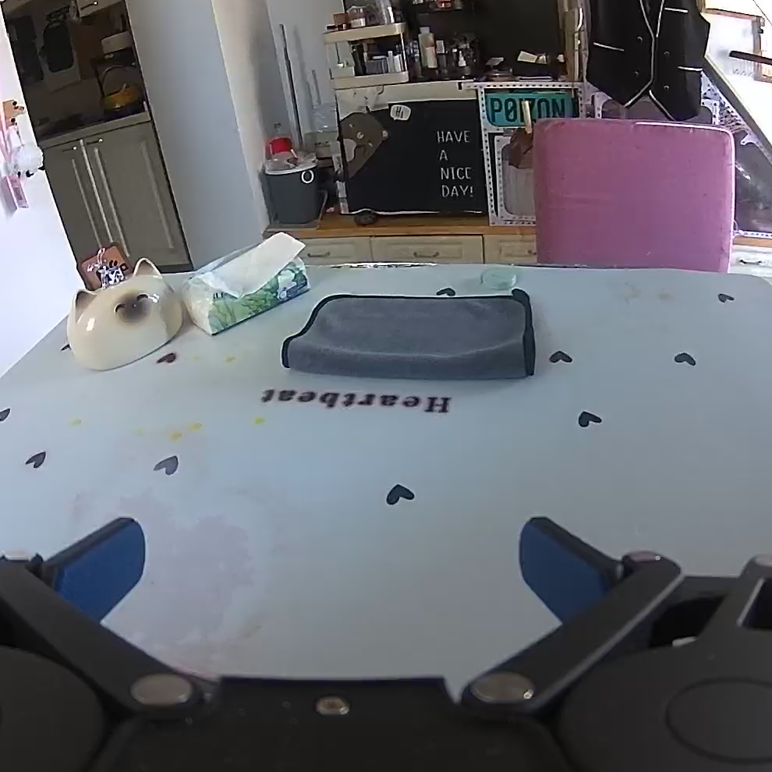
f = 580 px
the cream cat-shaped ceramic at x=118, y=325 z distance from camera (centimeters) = 76
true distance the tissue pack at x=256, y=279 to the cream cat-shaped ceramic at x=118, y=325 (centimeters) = 21
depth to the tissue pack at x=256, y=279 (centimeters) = 82
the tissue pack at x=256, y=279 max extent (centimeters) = 18
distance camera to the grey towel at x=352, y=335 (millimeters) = 737
